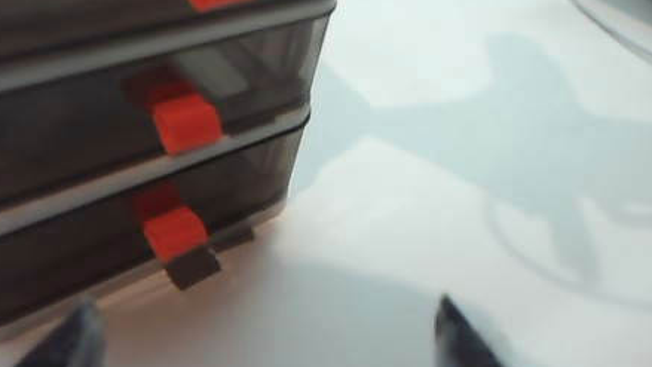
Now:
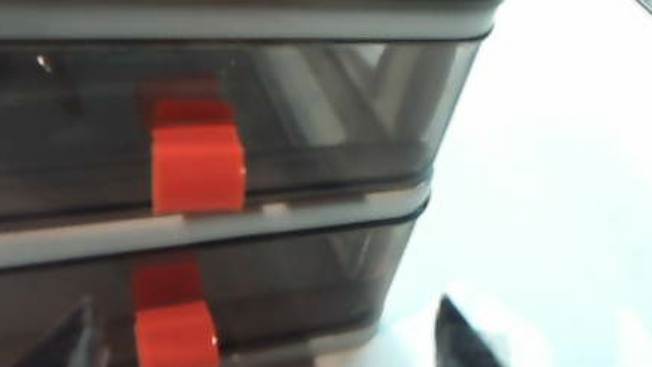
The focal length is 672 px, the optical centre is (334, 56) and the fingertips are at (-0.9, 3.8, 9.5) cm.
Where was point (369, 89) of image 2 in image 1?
[258, 52]
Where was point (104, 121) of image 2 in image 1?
[101, 108]
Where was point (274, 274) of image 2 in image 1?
[223, 179]
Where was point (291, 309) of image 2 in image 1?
[234, 200]
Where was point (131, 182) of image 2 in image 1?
[136, 141]
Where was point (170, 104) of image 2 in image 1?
[156, 89]
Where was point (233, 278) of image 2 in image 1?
[200, 187]
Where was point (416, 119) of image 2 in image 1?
[294, 65]
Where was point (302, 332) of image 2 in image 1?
[241, 213]
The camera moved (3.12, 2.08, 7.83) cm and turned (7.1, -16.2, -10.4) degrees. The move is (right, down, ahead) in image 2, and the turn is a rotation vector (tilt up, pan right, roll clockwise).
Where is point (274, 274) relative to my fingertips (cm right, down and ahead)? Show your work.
Match in image 1: (223, 179)
Lens distortion: small
With the camera's turn undone = (223, 179) rotated by (-7.1, 16.2, 10.4) degrees = (385, 260)
Parallax in x = 385 - 274 = 111 px
Pixels from centre = 385 - 334 = 51 px
Depth = (focal length * move right - pixels from centre * move ahead) / parallax = (672 * 3.12 - 51 * 7.83) / 111 = (2096.64 - 399.33) / 111 = 1697.31 / 111 = 15.3 cm
Right of the camera = (x - centre x) * depth / focal length = (274 - 334) * 15.3 / 672 = -1.4 cm
Down from the camera = (y - centre y) * depth / focal length = (274 - 56) * 15.3 / 672 = 5.0 cm
From the fingertips = (right, down, depth) - fingertips = (-1.4, 5.0, 15.3) - (-0.9, 3.8, 9.5) = (-0.5, 1.2, 5.8) cm
Would closing now pinch that exact spot? no
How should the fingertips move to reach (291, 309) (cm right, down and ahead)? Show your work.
Match in image 1: (234, 200)
Lens distortion: small
With the camera's turn undone = (234, 200) rotated by (-7.1, 16.2, 10.4) degrees = (391, 285)
Parallax in x = 391 - 291 = 100 px
Pixels from centre = 391 - 334 = 57 px
Depth = (focal length * move right - pixels from centre * move ahead) / parallax = (672 * 3.12 - 57 * 7.83) / 100 = (2096.64 - 446.31) / 100 = 1650.33 / 100 = 16.5 cm
Right of the camera = (x - centre x) * depth / focal length = (291 - 334) * 16.5 / 672 = -1.1 cm
Down from the camera = (y - centre y) * depth / focal length = (309 - 56) * 16.5 / 672 = 6.2 cm
From the fingertips = (right, down, depth) - fingertips = (-1.1, 6.2, 16.5) - (-0.9, 3.8, 9.5) = (-0.2, 2.4, 7.0) cm
Would closing now pinch that exact spot? no
